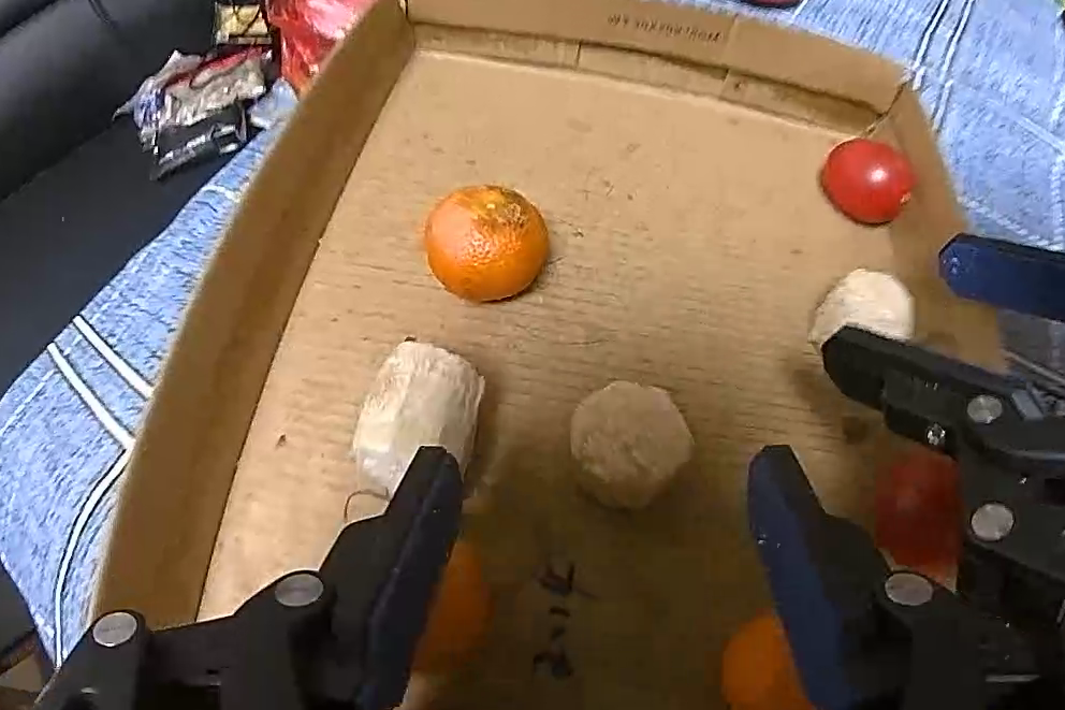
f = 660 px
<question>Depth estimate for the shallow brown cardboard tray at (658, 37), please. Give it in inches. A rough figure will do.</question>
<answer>~9 inches.</answer>
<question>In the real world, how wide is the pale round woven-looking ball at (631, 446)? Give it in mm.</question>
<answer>~29 millimetres.</answer>
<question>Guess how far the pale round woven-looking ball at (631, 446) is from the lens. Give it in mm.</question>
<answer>~148 millimetres.</answer>
